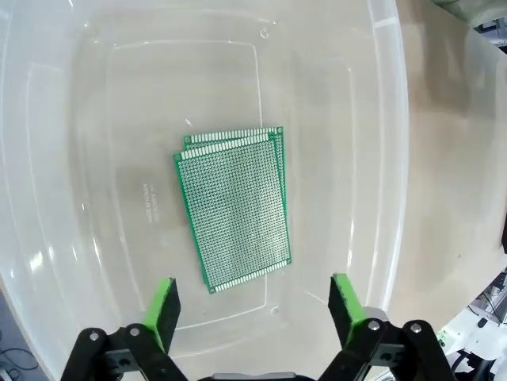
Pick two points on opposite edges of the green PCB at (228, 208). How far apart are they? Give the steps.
Actual size ≈ 8.0 cm
Edges: (189, 218), (283, 195)
Size in pixels = sqrt((283 - 189)^2 + (218 - 195)^2) = 97 px
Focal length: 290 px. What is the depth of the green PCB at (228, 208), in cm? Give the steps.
Depth = focal length * actual size / size in pixels = 290 * 8.0 / 97 = 23.9 cm
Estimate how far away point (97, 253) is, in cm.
19.1
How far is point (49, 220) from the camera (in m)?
0.170
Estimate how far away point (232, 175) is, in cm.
21.8
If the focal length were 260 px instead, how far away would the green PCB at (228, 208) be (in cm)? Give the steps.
Depth = focal length * actual size / size in pixels = 260 * 8.0 / 97 = 21.4 cm
